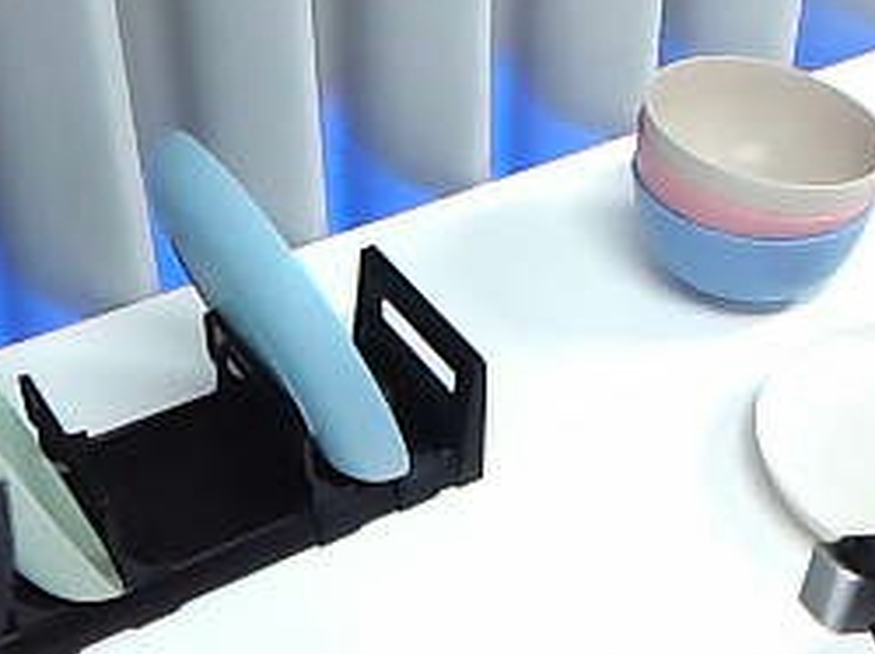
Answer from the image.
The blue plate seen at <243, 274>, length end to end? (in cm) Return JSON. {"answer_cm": 19.4}
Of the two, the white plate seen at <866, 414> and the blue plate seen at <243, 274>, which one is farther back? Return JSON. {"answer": "white plate"}
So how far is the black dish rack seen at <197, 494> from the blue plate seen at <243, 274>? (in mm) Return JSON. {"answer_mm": 150}
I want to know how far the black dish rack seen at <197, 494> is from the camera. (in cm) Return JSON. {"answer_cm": 79.6}
